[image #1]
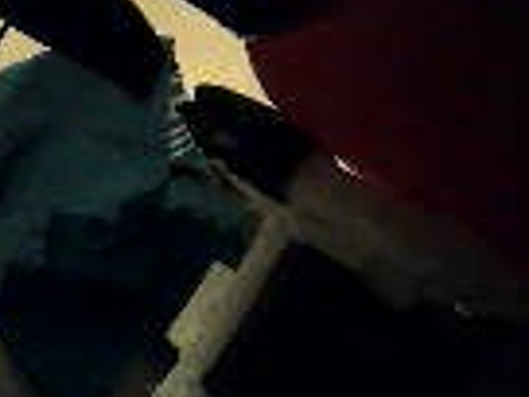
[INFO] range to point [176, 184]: 20.2 cm
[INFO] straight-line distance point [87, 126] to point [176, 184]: 7.2 cm
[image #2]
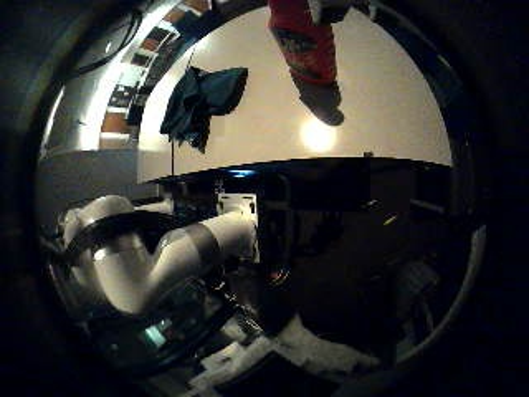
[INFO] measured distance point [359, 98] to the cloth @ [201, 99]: 38.1 cm
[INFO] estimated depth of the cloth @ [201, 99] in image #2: 26.9 cm
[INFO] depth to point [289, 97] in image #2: 21.0 cm
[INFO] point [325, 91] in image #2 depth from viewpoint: 17.8 cm
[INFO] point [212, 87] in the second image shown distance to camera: 25.5 cm
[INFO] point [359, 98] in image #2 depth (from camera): 15.1 cm
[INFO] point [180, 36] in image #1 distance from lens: 26.6 cm
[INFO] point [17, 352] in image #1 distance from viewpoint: 13.7 cm
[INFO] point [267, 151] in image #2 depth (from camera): 24.7 cm
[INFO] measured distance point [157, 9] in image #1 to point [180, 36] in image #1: 4.3 cm
